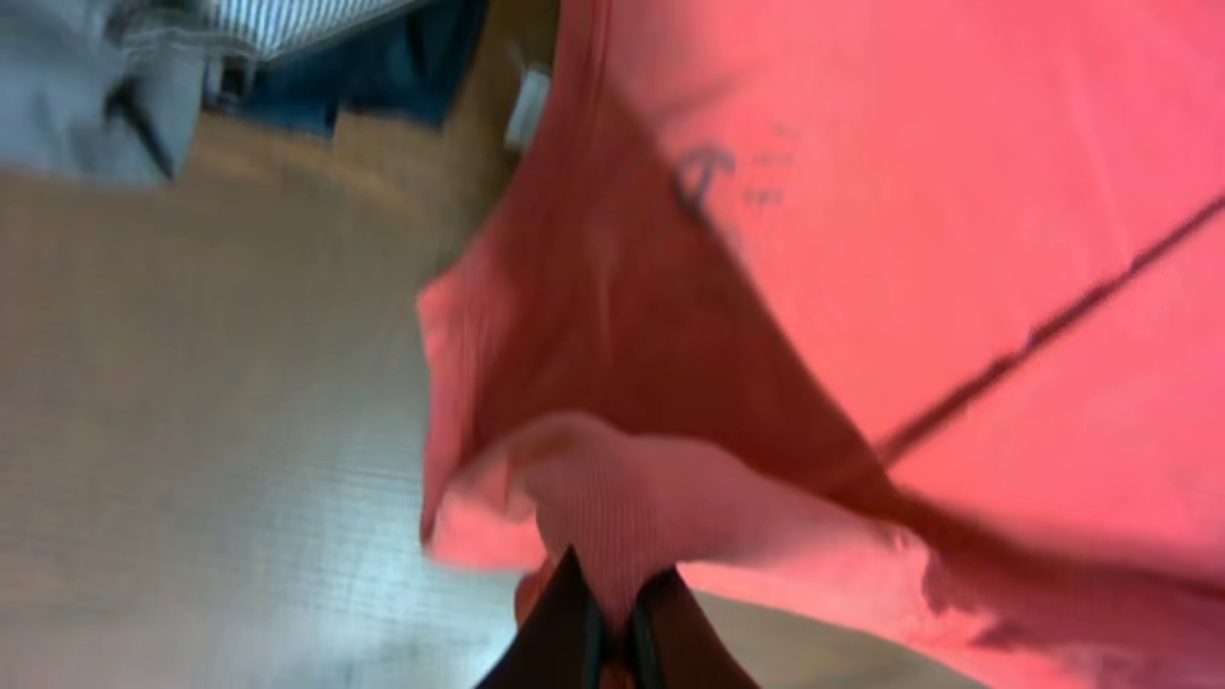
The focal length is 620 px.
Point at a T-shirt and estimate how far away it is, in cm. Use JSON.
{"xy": [824, 324], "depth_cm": 30.9}
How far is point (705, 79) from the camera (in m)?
0.289
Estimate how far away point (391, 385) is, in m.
0.265
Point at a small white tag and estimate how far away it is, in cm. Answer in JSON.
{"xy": [533, 92], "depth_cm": 27.2}
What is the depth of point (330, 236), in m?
0.257
